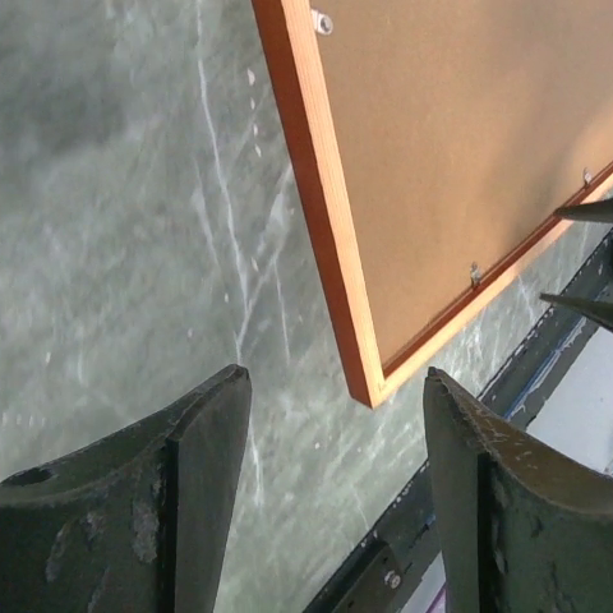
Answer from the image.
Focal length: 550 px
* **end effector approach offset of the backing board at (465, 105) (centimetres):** 22
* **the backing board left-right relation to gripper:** right
